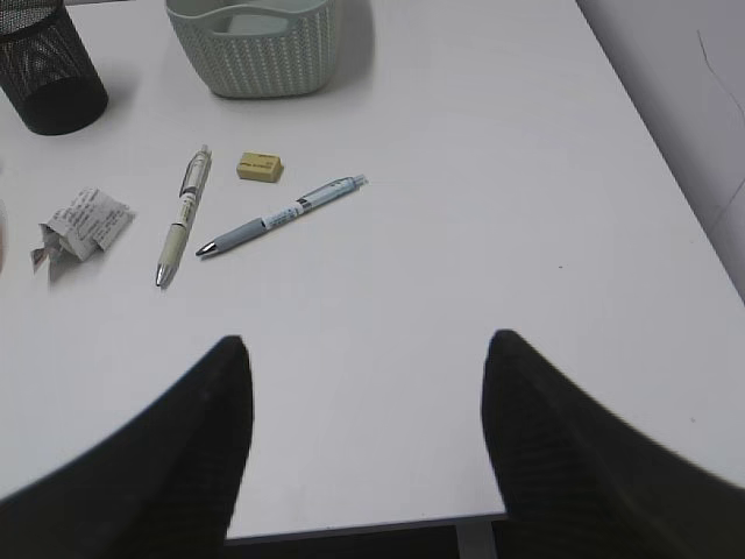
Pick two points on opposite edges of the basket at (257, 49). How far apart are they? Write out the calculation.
Actual size: about 13.1 cm
Edges: (184, 48), (336, 48)
Size in the image = 336 - 184 = 152 px
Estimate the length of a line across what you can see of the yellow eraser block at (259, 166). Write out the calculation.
Actual size: about 3.5 cm
Edges: (239, 164), (282, 170)
Size in the image = sqrt((282 - 239)^2 + (170 - 164)^2) = 43 px
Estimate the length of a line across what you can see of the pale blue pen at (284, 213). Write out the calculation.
Actual size: about 14.3 cm
Edges: (198, 255), (363, 176)
Size in the image = sqrt((363 - 198)^2 + (255 - 176)^2) = 183 px
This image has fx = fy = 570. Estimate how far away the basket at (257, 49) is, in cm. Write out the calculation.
Distance from the camera = focal length * actual size / size in the image = 570 * 13.1 / 152 = 49.1 cm
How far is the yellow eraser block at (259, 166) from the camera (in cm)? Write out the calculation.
Distance from the camera = focal length * actual size / size in the image = 570 * 3.5 / 43 = 46.4 cm
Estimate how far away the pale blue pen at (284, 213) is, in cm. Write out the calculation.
Distance from the camera = focal length * actual size / size in the image = 570 * 14.3 / 183 = 44.5 cm
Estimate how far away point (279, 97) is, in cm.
53.5
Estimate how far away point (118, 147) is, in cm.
50.3
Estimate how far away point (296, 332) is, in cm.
38.0
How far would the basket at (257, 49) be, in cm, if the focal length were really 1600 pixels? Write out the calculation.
Distance from the camera = focal length * actual size / size in the image = 1600 * 13.1 / 152 = 137.9 cm
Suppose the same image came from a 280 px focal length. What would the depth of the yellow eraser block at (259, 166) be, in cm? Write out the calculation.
Distance from the camera = focal length * actual size / size in the image = 280 * 3.5 / 43 = 22.8 cm
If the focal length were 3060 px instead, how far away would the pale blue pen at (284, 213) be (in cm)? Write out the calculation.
Distance from the camera = focal length * actual size / size in the image = 3060 * 14.3 / 183 = 239.1 cm
